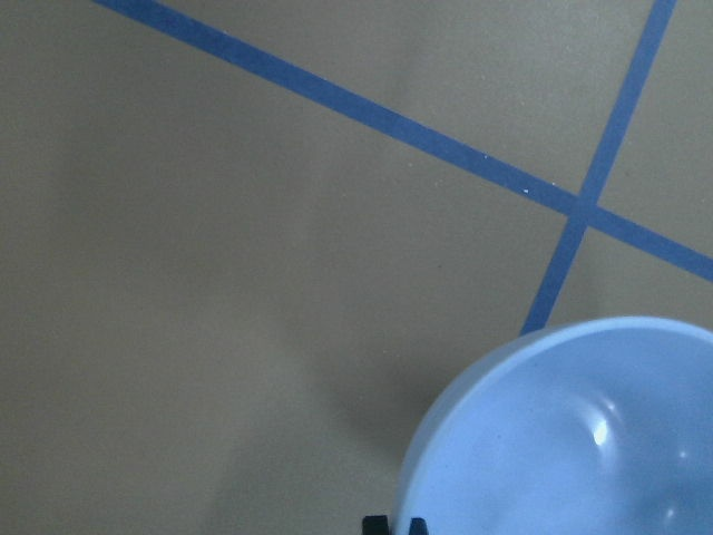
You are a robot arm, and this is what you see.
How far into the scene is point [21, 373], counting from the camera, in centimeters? 20.9 cm.
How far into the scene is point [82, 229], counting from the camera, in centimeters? 20.7 cm.
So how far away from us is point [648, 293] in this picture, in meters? 0.241 m.
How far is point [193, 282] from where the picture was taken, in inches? 8.5 in.
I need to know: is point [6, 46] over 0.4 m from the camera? No.
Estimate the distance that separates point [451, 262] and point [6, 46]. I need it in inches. 7.8 in.
